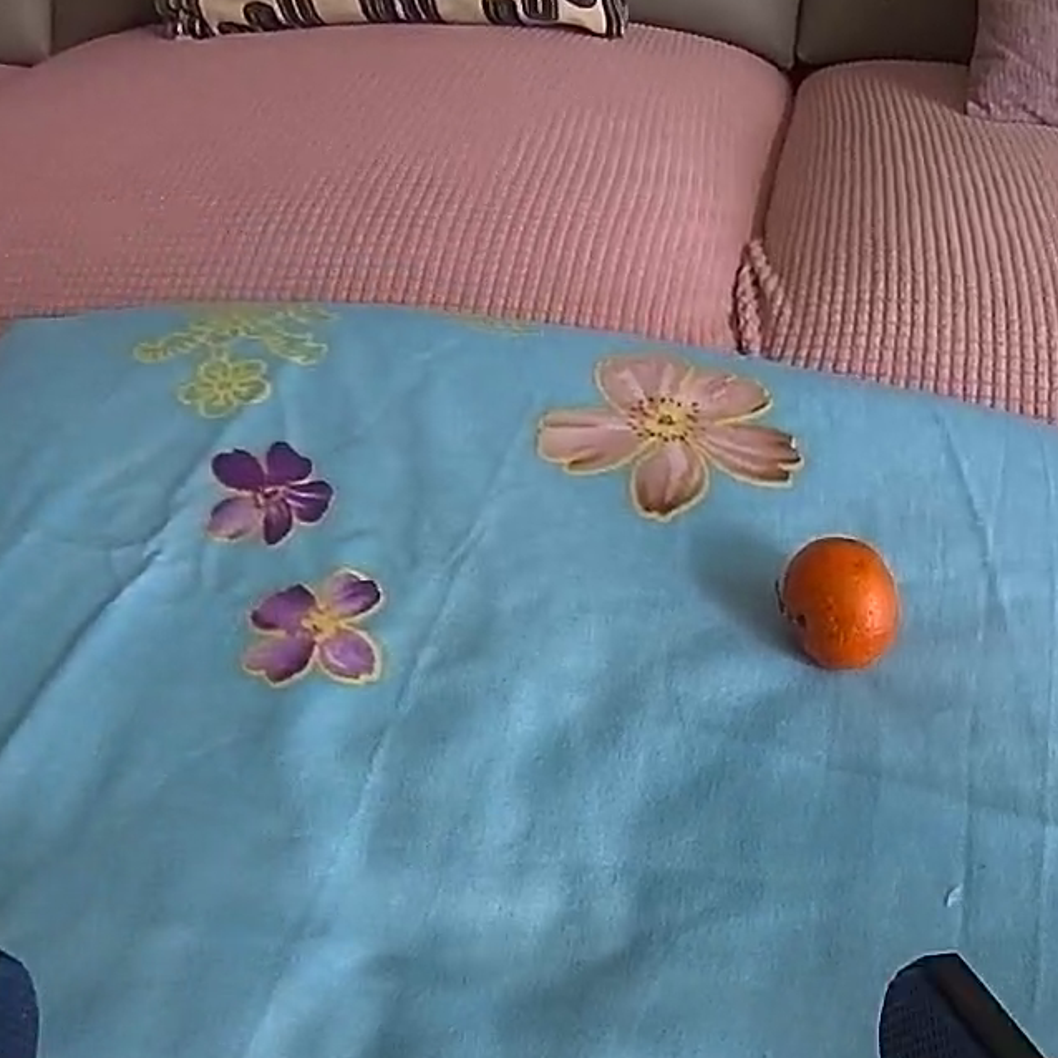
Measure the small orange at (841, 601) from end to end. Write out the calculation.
Real size ≈ 3.7 cm
Opposite edges: (811, 541), (872, 663)
Size in the image = √((872 − 811)² + (663 − 541)²) = 136 px
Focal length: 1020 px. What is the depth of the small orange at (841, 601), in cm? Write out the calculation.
Distance from the camera = focal length × real size ÷ size in the image = 1020 × 3.7 ÷ 136 = 27.8 cm
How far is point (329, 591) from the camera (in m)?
0.30
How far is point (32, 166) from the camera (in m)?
0.57
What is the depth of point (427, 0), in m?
0.67
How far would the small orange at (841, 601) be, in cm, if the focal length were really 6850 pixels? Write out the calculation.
Distance from the camera = focal length × real size ÷ size in the image = 6850 × 3.7 ÷ 136 = 186.4 cm
